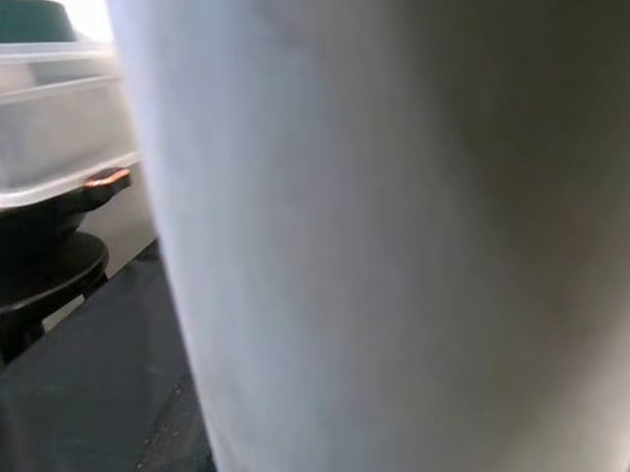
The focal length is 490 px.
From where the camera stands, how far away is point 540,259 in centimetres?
4.7

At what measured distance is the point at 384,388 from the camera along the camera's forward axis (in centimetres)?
5.4

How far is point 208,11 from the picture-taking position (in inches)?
1.78

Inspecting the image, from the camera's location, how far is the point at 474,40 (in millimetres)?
41

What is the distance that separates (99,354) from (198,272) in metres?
0.354

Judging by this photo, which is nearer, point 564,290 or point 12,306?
point 564,290

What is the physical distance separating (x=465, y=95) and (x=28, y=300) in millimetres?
603

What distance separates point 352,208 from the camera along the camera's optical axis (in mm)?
48

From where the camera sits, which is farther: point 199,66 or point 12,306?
point 12,306

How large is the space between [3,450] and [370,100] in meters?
0.340

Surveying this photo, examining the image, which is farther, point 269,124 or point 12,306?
point 12,306

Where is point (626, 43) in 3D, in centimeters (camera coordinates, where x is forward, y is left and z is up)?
(4.1, -2.6, 1.6)

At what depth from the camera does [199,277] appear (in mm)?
62

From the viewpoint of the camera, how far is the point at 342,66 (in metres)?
0.045

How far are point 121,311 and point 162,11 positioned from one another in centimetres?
41.1

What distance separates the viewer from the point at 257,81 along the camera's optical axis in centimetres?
4.8

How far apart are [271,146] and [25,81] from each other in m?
0.529

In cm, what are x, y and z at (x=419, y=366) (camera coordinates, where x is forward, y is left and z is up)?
(5.2, -1.1, -1.4)

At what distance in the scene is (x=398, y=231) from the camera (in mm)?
48

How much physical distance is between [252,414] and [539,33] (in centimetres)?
5.2

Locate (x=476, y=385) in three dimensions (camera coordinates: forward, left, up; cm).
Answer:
(5.2, -1.8, -1.6)
